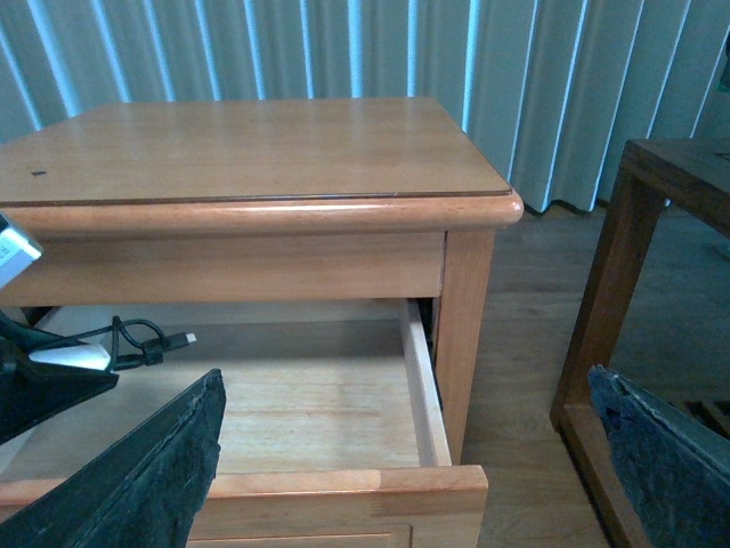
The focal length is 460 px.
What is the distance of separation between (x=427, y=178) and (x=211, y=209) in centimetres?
16.3

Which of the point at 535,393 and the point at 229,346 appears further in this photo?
the point at 535,393

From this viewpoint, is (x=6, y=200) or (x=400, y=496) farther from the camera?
(x=6, y=200)

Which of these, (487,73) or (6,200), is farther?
(487,73)

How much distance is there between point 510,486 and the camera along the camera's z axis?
2.171ft

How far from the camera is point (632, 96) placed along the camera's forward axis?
4.016ft

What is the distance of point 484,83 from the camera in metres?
1.20

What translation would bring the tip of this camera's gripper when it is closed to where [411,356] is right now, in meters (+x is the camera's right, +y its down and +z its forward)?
(0.033, 0.047, 0.311)

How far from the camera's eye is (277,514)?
238 millimetres

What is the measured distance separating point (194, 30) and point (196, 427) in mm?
1211

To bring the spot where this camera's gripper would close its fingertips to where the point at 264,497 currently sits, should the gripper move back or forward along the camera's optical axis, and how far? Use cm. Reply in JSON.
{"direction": "forward", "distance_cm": 13.0}

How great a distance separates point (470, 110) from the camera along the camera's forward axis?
1.24 meters

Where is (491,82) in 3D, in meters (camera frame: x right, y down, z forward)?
(0.332, -0.522, 1.197)

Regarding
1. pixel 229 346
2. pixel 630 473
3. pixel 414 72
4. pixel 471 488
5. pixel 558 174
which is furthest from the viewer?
pixel 558 174

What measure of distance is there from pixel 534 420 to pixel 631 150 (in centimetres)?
45.7

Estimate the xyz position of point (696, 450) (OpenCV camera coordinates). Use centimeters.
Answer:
(5.3, 2.8, 7.3)

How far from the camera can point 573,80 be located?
1215 mm

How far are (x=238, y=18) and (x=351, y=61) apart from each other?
0.28 metres

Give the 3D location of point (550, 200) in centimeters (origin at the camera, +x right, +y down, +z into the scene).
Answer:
(57.9, -24.8, 141.8)

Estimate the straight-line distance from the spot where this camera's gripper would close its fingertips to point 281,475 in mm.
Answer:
167

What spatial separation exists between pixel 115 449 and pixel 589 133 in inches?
56.86

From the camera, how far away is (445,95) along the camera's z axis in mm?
1198

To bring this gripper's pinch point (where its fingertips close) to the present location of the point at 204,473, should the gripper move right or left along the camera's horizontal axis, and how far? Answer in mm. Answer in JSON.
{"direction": "left", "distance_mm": 39}

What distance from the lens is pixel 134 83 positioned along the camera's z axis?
43.68 inches

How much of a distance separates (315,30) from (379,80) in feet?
0.64

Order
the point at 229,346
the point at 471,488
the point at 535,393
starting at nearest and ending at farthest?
1. the point at 471,488
2. the point at 229,346
3. the point at 535,393

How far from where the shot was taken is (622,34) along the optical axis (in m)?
1.11
